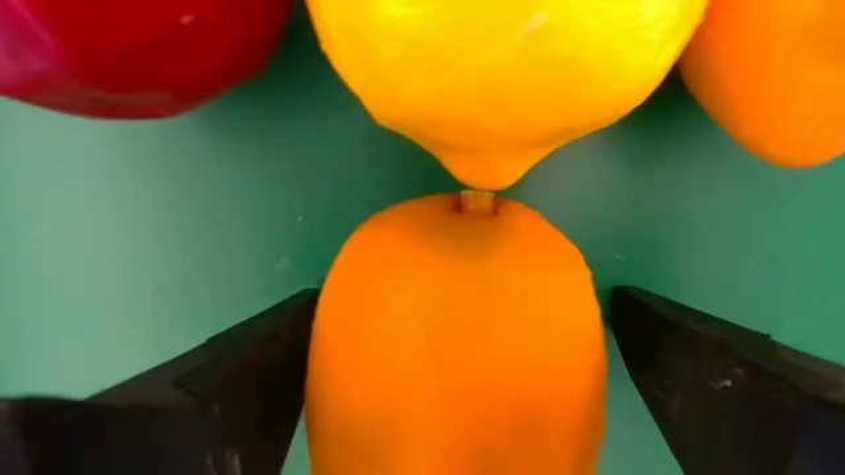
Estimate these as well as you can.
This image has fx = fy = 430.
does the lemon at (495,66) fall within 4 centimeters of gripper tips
No.
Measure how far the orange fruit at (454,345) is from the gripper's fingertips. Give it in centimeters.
3.8 centimeters.
